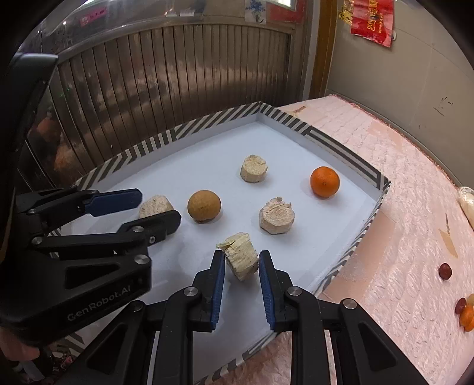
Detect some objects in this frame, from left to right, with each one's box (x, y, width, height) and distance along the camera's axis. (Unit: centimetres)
1. white shallow box: [62, 103, 328, 280], 22.1 cm
2. brown round fruit: [187, 190, 34, 32], 14.4 cm
3. small orange fruit: [310, 166, 30, 32], 16.3 cm

